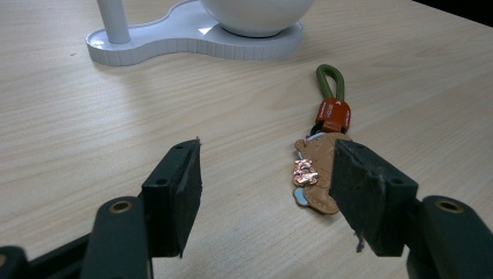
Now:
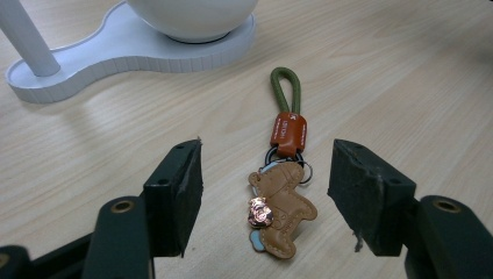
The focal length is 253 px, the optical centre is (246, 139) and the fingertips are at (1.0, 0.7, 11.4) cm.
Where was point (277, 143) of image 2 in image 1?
[322, 121]
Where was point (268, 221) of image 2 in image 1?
[313, 180]
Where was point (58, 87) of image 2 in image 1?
[128, 53]
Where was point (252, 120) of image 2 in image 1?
[298, 103]
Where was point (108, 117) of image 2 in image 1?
[165, 83]
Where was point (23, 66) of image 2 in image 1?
[102, 34]
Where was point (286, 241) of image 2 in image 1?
[330, 199]
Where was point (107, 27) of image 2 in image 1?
[172, 16]
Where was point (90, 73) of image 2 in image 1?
[154, 48]
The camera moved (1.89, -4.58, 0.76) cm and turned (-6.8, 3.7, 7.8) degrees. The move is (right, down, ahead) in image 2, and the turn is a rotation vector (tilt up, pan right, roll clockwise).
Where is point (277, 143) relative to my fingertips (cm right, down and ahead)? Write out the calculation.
Same point in image 1: (322, 121)
Lens distortion: small
Without the rotation = (322, 121) rotated by (6.8, -3.7, -7.8) degrees = (301, 82)
Shift in y = 82 − 143 = -61 px
Pixels from centre = 82 − 139 = -57 px
Depth = (focal length × move down − pixels from centre × move ahead) ÷ shift = (253 × (-4.58) − (-57) × 0.76) ÷ (-61) = (-1158.74 − (-43.32)) ÷ (-61) = -1115.42 ÷ (-61) = 18.3 cm
Right of the camera = (x − centre x) × depth ÷ focal length = (277 − 246) × 18.3 ÷ 253 = 2.2 cm
Down from the camera = (y − centre y) × depth ÷ focal length = (143 − 139) × 18.3 ÷ 253 = 0.3 cm
Offset = (right, down, depth) − fingertips = (2.2, 0.3, 18.3) − (1.0, 0.7, 11.4) = (1.2, -0.4, 6.9) cm
Between the fingers? no
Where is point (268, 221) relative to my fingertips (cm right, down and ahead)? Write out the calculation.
Same point in image 1: (313, 180)
Lens distortion: small
Without the rotation = (313, 180) rotated by (6.8, -3.7, -7.8) degrees = (298, 141)
Shift in y = 141 − 221 = -80 px
Pixels from centre = 141 − 139 = 2 px
Depth = (focal length × move down − pixels from centre × move ahead) ÷ shift = (253 × (-4.58) − 2 × 0.76) ÷ (-80) = (-1158.74 − 1.52) ÷ (-80) = -1160.26 ÷ (-80) = 14.5 cm
Right of the camera = (x − centre x) × depth ÷ focal length = (268 − 246) × 14.5 ÷ 253 = 1.3 cm
Down from the camera = (y − centre y) × depth ÷ focal length = (221 − 139) × 14.5 ÷ 253 = 4.7 cm
Offset = (right, down, depth) − fingertips = (1.3, 4.7, 14.5) − (1.0, 0.7, 11.4) = (0.3, 4.0, 3.1) cm
Between the fingers? no
